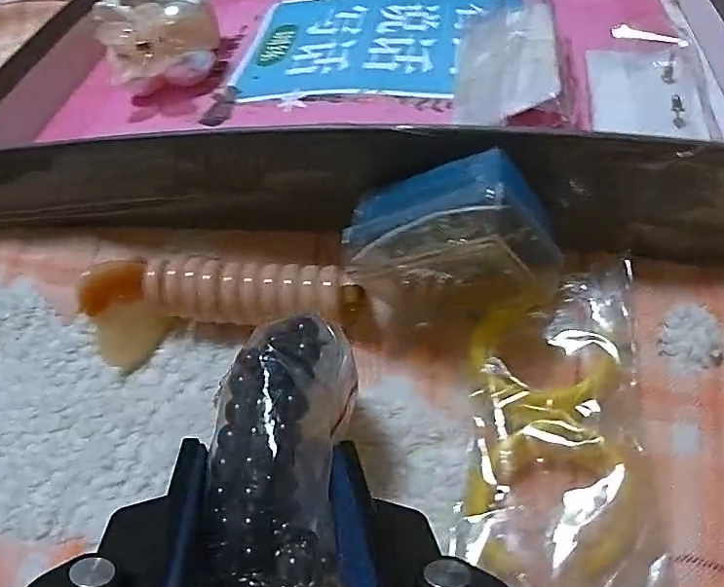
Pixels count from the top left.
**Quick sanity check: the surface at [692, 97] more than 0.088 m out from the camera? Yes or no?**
yes

